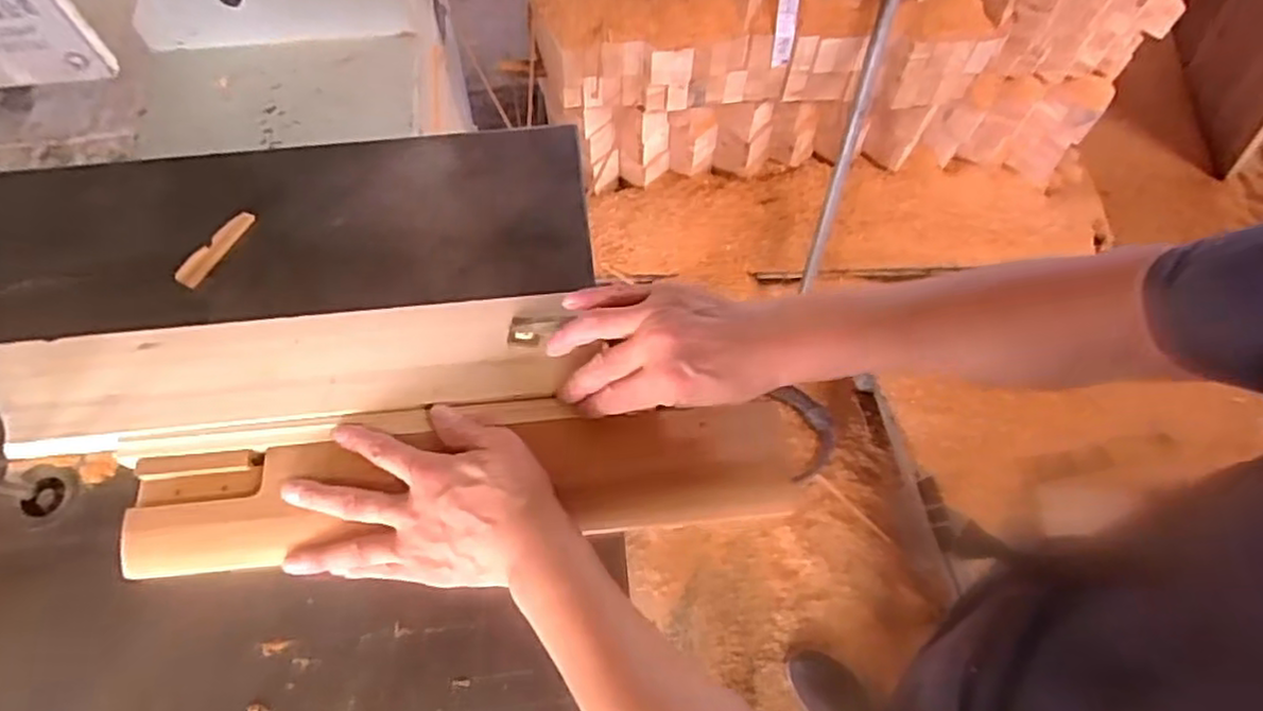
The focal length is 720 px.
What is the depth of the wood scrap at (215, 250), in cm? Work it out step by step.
Opposite edges: (249, 212), (180, 284)
Actual size ~ 8.2 cm
Size in pixels = sqrt((249 - 180)**2 + (284 - 212)**2) = 100 px
Depth = focal length * actual size / size in pixels = 720 * 8.2 / 100 = 59.0 cm
